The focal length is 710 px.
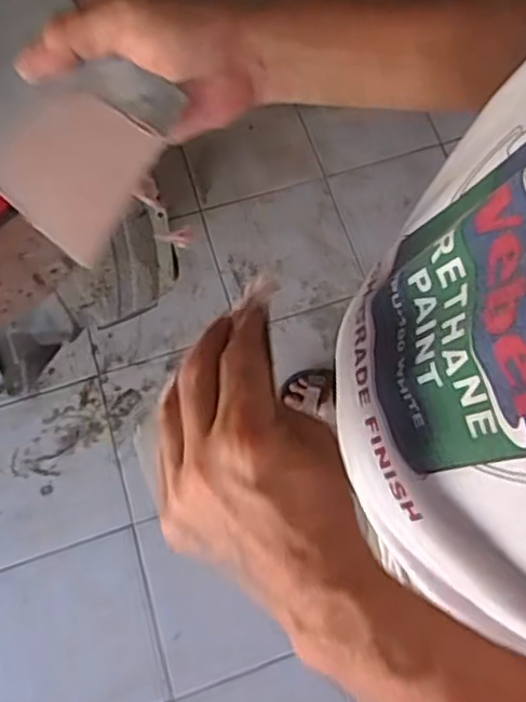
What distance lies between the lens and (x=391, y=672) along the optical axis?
34.2cm

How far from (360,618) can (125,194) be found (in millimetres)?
229

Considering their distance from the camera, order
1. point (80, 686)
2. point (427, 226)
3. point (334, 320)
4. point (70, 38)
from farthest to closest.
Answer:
point (334, 320) → point (80, 686) → point (427, 226) → point (70, 38)

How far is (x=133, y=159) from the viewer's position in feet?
1.150

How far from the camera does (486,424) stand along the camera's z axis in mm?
315

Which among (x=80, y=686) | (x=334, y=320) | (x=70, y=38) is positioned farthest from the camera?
(x=334, y=320)

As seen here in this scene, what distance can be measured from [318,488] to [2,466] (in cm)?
121.6

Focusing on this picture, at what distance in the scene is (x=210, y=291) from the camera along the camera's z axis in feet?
4.964

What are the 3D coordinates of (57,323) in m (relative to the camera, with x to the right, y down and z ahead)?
(-0.332, -0.050, 1.172)

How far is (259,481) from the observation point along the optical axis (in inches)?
13.37

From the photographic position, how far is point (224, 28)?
13.23 inches

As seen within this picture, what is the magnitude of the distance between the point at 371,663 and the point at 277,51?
301mm

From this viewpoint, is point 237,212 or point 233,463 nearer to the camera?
point 233,463

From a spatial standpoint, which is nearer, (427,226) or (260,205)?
(427,226)

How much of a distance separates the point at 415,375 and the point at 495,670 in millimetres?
135

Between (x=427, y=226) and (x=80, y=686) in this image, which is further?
(x=80, y=686)

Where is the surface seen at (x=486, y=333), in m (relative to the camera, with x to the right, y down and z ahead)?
(0.097, -0.009, 0.308)

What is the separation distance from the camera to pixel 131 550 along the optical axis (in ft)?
4.581

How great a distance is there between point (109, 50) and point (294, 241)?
4.017ft

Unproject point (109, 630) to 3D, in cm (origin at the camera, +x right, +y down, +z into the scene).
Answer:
(-27.0, 48.3, 136.8)

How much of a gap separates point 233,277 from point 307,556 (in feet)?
3.961

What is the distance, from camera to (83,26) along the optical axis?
329 mm

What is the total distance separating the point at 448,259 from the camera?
339mm
